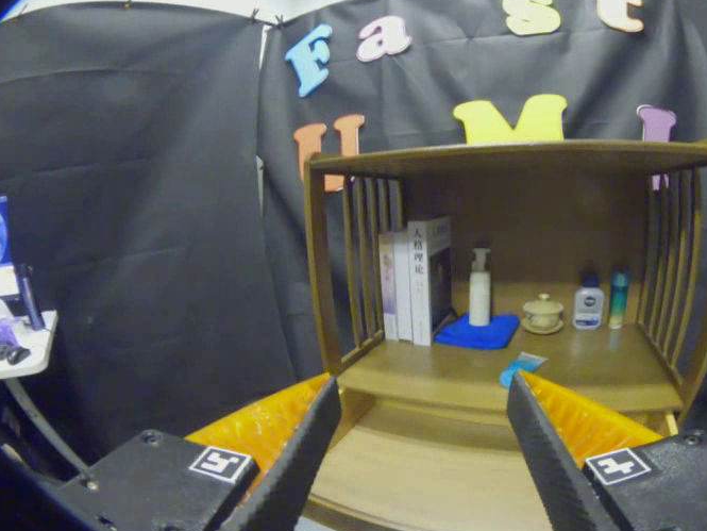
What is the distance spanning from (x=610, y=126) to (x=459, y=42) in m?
0.642

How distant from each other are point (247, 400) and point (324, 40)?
5.986 feet

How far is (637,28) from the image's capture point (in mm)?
568

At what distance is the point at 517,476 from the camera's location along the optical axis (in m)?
0.369

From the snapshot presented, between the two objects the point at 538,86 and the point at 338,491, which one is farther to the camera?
the point at 538,86

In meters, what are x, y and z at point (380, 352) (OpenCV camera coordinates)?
(0.045, 0.191, 0.634)

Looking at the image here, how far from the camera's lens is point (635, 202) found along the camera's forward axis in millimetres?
504

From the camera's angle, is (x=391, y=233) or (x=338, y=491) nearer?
(x=338, y=491)

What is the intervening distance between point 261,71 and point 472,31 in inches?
37.67

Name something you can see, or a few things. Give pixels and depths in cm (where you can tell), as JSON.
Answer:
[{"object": "curved light-wood drawer", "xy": [423, 480], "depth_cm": 40.4}, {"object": "white pump bottle", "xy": [480, 285], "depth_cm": 67.8}, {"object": "flat wooden countertop shelf", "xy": [584, 366], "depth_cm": 44.9}, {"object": "folded blue cloth", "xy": [480, 331], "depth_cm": 64.6}, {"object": "small light-blue scrap", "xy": [521, 364]}, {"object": "thin teal bottle", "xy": [619, 299], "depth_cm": 54.5}]

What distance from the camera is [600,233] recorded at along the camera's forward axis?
56.0cm

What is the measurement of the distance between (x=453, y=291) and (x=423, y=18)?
1195 mm

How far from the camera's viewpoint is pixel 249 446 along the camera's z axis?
0.092 m

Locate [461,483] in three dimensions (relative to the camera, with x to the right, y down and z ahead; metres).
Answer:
(0.130, 0.371, 0.382)

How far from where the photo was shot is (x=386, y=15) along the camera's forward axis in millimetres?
1054

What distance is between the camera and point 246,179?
1.323m

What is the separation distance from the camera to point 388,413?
0.596 meters

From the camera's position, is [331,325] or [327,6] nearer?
[331,325]
